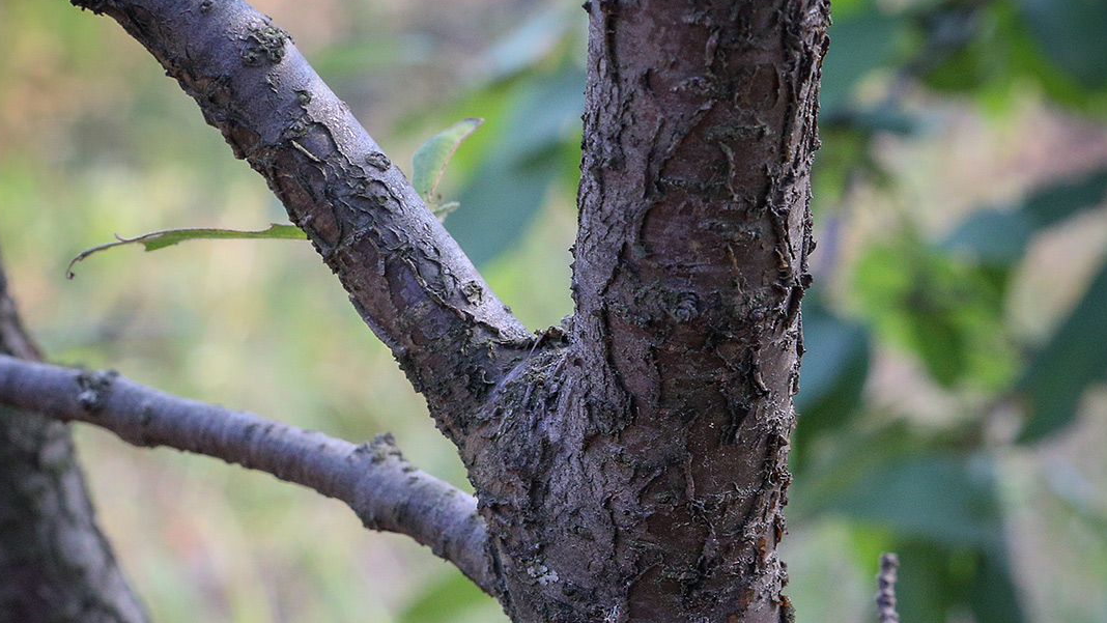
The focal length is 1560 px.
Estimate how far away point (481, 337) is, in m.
0.443
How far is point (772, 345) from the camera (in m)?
0.399
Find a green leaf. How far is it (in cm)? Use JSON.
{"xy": [191, 234], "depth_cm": 42.1}
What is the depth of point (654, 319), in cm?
39.3
